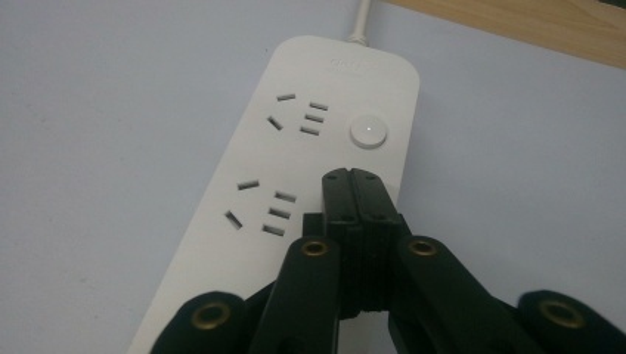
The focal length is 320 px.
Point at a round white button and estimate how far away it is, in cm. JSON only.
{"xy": [368, 132], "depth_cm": 12.5}
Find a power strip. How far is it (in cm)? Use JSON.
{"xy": [296, 170], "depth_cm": 11.7}
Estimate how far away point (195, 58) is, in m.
0.18
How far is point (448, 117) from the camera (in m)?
0.17
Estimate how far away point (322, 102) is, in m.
0.13
